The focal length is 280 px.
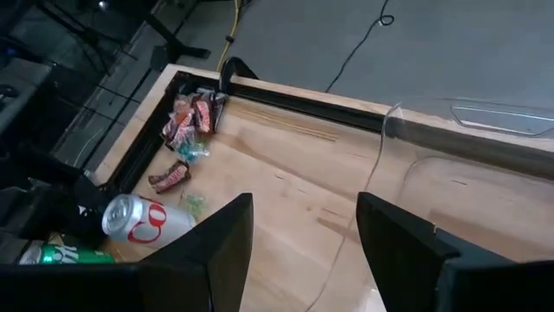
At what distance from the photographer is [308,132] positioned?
431 mm

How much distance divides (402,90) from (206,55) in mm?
1655

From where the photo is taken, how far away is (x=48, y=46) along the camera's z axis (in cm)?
284.4

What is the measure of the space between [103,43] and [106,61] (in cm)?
18.6

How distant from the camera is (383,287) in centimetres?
8.4

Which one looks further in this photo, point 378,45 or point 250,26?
point 250,26

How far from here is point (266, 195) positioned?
42.0 centimetres

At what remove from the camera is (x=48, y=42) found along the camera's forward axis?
2835 mm

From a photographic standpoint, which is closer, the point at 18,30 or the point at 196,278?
the point at 196,278

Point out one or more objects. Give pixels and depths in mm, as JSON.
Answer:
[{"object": "silver can", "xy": [141, 220], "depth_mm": 367}]

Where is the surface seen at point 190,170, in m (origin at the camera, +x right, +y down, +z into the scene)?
(-0.172, 0.026, 0.524)

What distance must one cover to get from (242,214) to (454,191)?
0.976 feet

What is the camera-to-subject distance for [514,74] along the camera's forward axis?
3.784 feet

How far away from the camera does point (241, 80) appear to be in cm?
55.4

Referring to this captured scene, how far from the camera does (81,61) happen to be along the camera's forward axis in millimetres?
3069

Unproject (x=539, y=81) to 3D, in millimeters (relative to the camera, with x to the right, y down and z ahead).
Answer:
(1017, -297, 1098)

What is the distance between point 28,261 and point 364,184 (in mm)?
507

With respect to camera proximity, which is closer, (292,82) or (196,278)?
(196,278)
